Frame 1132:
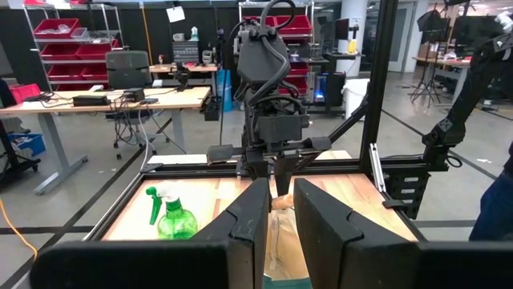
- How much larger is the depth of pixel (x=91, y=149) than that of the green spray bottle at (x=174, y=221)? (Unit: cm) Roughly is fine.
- I'd say 260 cm.
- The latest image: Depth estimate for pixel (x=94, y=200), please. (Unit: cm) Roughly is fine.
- Around 219 cm.
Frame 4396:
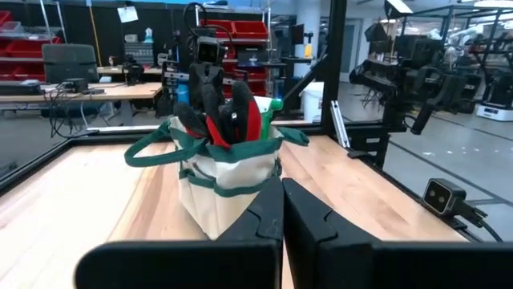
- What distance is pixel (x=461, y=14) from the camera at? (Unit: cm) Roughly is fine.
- About 466 cm.
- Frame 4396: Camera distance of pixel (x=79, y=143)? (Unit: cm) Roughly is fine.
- Pixel (x=79, y=143) sits about 70 cm away.
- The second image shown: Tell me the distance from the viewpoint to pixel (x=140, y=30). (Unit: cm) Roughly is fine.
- That's 454 cm.
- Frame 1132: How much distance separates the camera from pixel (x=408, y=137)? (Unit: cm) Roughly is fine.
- About 333 cm.
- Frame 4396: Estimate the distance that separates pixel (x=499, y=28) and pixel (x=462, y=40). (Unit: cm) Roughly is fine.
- My estimate is 49 cm.
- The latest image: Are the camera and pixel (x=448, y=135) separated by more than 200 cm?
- Yep.
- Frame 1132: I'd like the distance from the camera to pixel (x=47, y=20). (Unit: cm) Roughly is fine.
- That's 415 cm.
